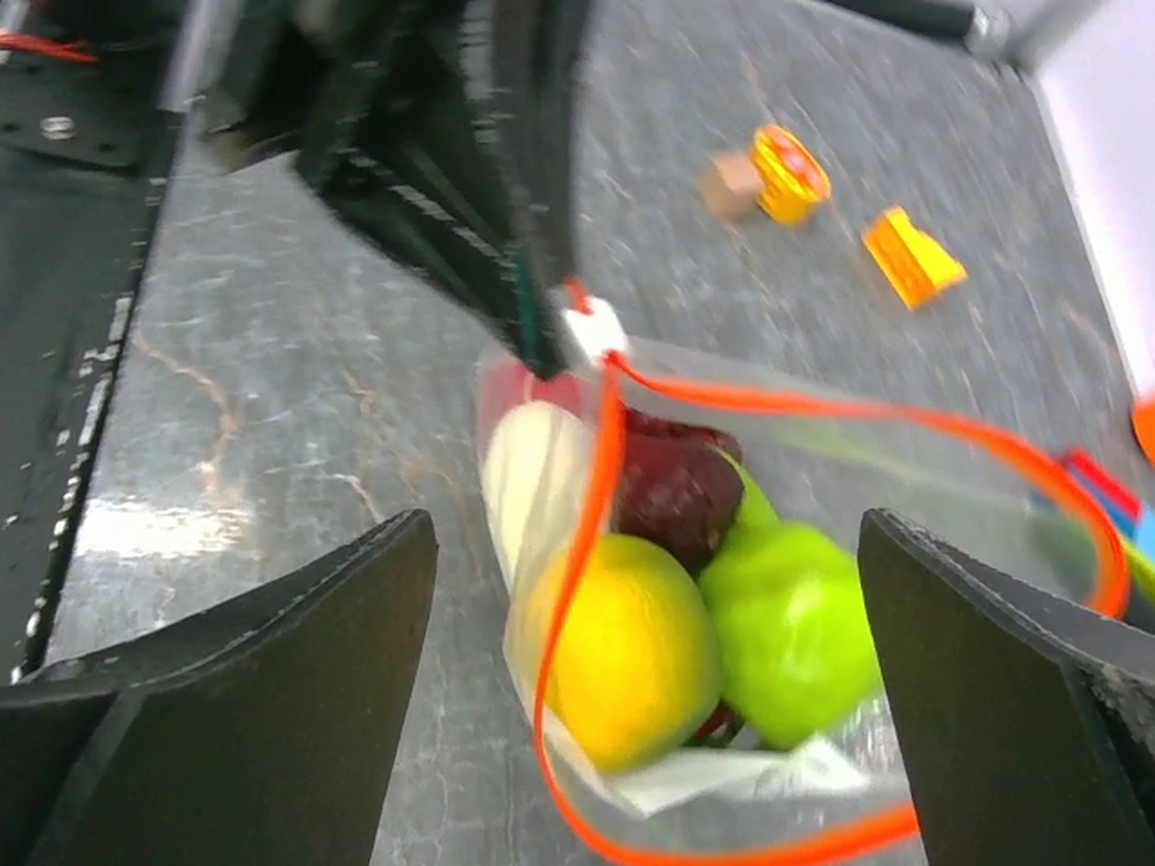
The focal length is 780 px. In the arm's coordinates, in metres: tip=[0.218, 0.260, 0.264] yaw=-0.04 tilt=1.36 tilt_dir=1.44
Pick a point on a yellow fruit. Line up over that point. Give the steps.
Yellow fruit: pixel (634, 690)
Spot straight below the gripper: (442, 693)
Gap right in the image ≈ 0.031 m
Gap up in the image ≈ -0.019 m
Image right, in the arm's axes = (cos(yaw), sin(yaw)) = (cos(-0.04), sin(-0.04)) = (0.999, -0.040)
Image up, in the arm's axes = (-sin(yaw), cos(yaw)) = (0.040, 0.999)
Move = gap right × image right + gap up × image up = 0.031 × (0.999, -0.040) + (-0.019) × (0.040, 0.999) = (0.030, -0.020) m
Goal = tip + move = (0.218, 0.260) + (0.030, -0.020) = (0.248, 0.240) m
Length of the move = √(0.030² + (-0.020)²) = 0.036 m
Already lined up (within 0.02 m)? 0.036 ≥ 0.02, so no
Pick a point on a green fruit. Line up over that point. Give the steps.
Green fruit: pixel (778, 578)
Spot straight below the gripper: (442, 693)
Gap right in the image ≈ 0.084 m
Gap up in the image ≈ 0.021 m
Image right, in the arm's axes = (cos(yaw), sin(yaw)) = (cos(-0.04), sin(-0.04)) = (0.999, -0.040)
Image up, in the arm's axes = (-sin(yaw), cos(yaw)) = (0.040, 0.999)
Move = gap right × image right + gap up × image up = 0.084 × (0.999, -0.040) + 0.021 × (0.040, 0.999) = (0.085, 0.018) m
Goal = tip + move = (0.218, 0.260) + (0.085, 0.018) = (0.303, 0.278) m
Length of the move = √(0.085² + 0.018²) = 0.087 m
Already lined up (within 0.02 m)? 0.087 ≥ 0.02, so no
